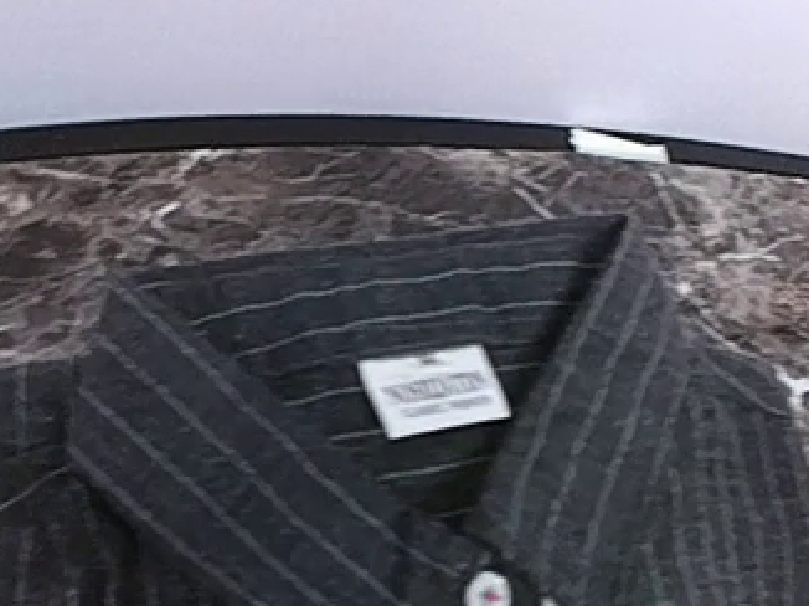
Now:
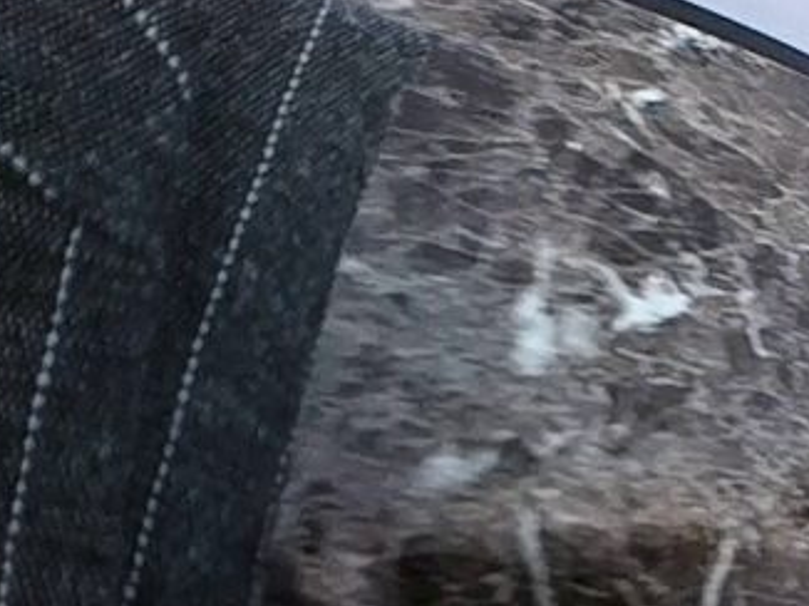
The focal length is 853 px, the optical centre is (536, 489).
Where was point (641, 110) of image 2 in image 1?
[163, 219]
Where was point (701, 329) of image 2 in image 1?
hidden
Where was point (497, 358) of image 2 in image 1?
hidden
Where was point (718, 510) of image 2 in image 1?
hidden
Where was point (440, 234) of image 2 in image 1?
[50, 326]
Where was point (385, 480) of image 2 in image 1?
hidden
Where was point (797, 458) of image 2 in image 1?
hidden
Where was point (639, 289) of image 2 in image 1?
hidden
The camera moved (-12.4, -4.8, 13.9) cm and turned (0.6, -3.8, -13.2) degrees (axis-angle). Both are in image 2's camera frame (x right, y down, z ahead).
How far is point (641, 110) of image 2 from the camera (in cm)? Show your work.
Match in image 1: (163, 219)
Lens distortion: too large to triangulate
Estimated depth ≈ 17.7 cm
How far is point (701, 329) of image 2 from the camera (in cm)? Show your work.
Match in image 1: hidden, so can't triangulate
Estimated depth ≈ 16.8 cm
